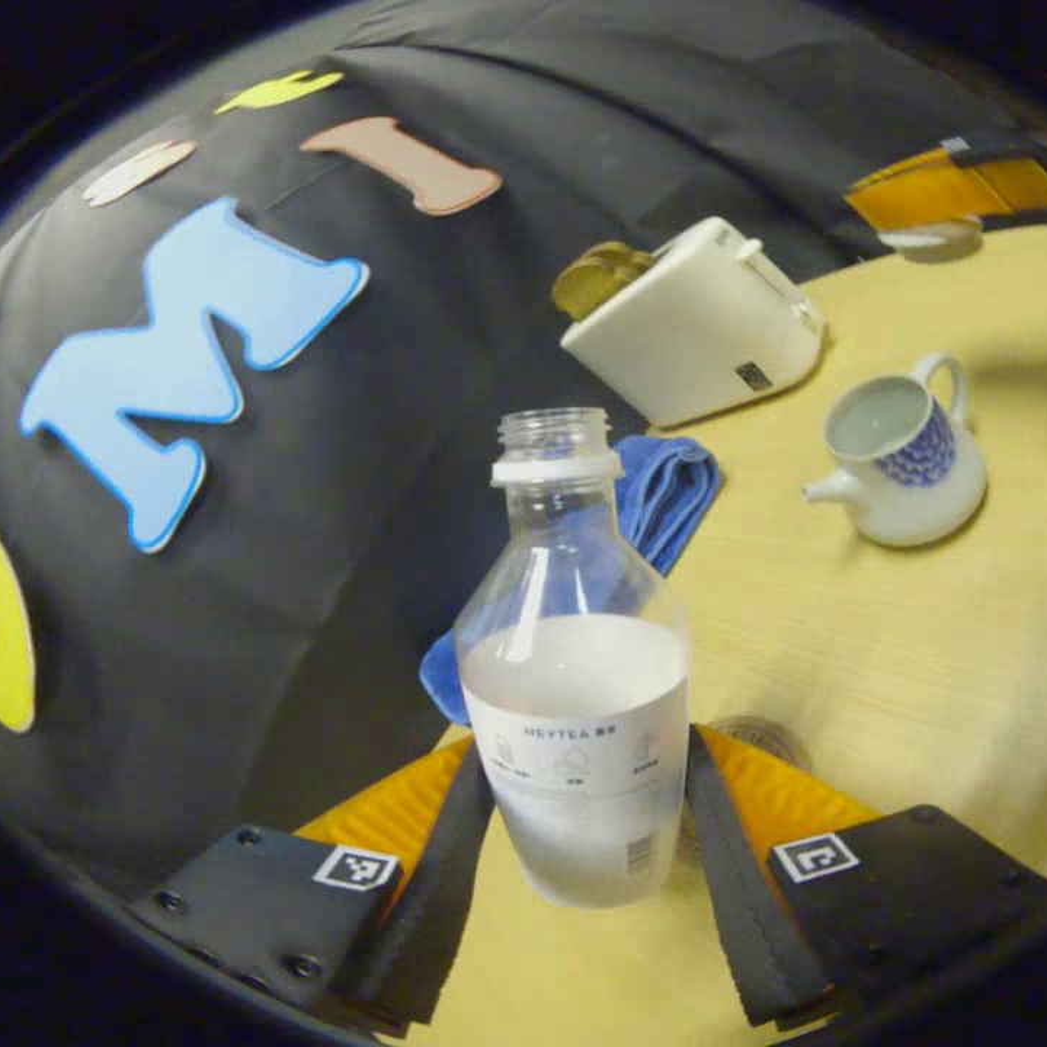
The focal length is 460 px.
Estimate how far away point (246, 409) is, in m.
0.334
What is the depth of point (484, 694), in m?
0.097
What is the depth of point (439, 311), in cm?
40.4
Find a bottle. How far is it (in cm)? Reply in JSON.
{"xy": [569, 623], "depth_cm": 9.7}
